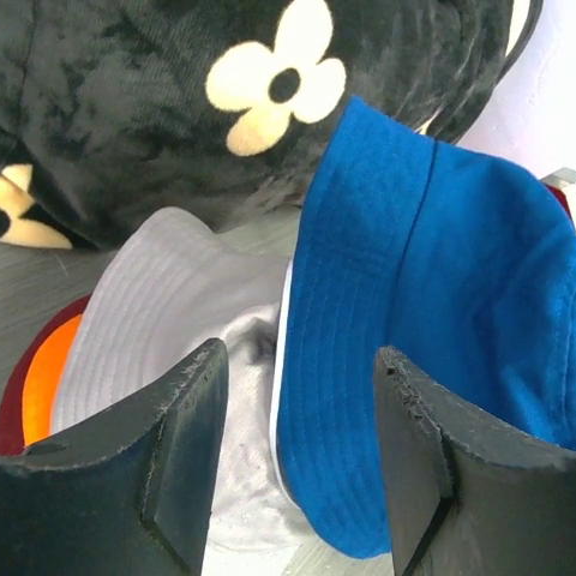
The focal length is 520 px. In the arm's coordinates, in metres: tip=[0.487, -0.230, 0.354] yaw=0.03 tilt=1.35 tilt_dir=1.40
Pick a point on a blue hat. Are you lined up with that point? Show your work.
Blue hat: pixel (442, 273)
Going straight down, the gripper lands at: (1, 448)
Offset right in the picture ~ 0.091 m
Offset up in the picture ~ 0.055 m
Picture right, in the arm's axes = (cos(yaw), sin(yaw)) = (cos(0.03), sin(0.03)) = (1.000, 0.030)
Picture up, in the arm's axes = (-sin(yaw), cos(yaw)) = (-0.030, 1.000)
Move = offset right * picture right + offset up * picture up = 0.091 * (1.000, 0.030) + 0.055 * (-0.030, 1.000) = (0.089, 0.058) m
New position = tip + move = (0.487, -0.230) + (0.089, 0.058) = (0.576, -0.172) m
Length of the move = sqrt(0.089**2 + 0.058**2) = 0.106 m
Lined up (within 0.02 m)? 0.106 >= 0.02, so no
